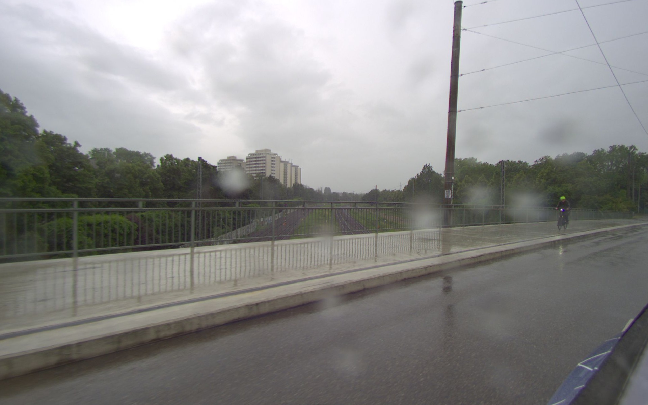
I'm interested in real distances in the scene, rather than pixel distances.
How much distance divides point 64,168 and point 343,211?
45226mm

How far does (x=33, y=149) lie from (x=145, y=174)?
29047 mm

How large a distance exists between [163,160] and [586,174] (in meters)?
89.3

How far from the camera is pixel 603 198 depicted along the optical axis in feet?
192

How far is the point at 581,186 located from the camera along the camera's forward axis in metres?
63.6

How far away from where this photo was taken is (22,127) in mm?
33160

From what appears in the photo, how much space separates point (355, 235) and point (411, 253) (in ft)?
11.7

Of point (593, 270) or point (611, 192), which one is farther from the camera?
point (611, 192)

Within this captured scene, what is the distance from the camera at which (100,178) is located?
52.1 metres

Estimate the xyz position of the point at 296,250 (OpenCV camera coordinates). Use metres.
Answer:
(-0.57, 1.25, 8.40)

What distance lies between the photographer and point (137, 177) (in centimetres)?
6433

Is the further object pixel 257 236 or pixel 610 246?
pixel 610 246

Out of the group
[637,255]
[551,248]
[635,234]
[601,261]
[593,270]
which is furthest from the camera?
[635,234]

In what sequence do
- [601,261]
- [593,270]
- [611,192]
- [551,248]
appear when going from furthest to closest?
[611,192] → [551,248] → [601,261] → [593,270]

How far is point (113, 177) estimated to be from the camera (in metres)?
55.7

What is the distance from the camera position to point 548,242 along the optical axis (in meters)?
12.4

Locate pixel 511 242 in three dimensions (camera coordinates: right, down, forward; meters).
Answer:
(6.46, 1.41, 11.29)

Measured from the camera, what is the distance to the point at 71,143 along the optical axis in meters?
43.9

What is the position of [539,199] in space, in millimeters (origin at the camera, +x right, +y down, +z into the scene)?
(44021, 114, 67013)

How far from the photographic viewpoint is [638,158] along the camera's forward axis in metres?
70.4

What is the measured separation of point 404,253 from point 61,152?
50725mm

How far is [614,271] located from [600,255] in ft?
9.07

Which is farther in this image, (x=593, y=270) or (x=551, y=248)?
(x=551, y=248)
